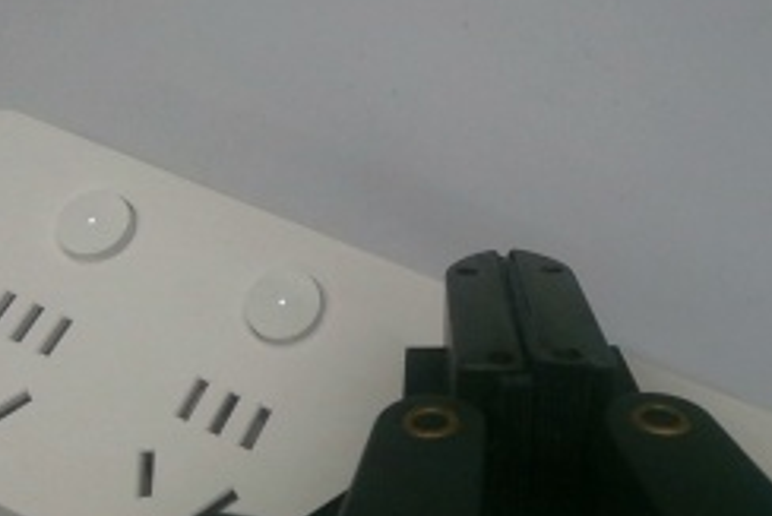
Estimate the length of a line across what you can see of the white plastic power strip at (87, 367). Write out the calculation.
True size ≈ 6.5 cm
Edge pixels: (29, 514), (164, 175)
Apparent size = √((164 − 29)² + (514 − 175)²) = 365 px
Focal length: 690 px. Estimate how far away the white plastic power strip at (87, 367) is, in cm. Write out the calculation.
Depth = focal length × true size / apparent size = 690 × 6.5 / 365 = 12.3 cm
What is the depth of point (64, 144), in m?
0.141
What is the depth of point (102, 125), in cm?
18.1
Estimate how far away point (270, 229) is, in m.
0.134
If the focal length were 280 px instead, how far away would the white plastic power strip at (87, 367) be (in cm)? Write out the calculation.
Depth = focal length × true size / apparent size = 280 × 6.5 / 365 = 5.0 cm
